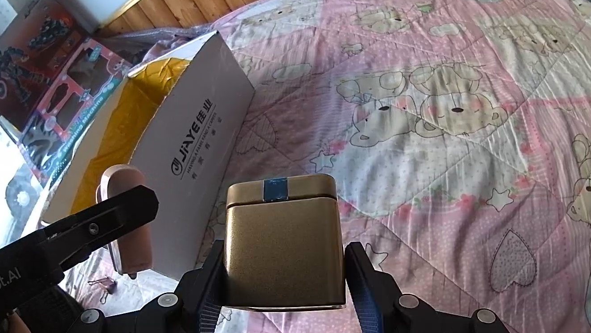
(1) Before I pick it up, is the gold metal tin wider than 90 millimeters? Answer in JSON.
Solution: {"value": false}
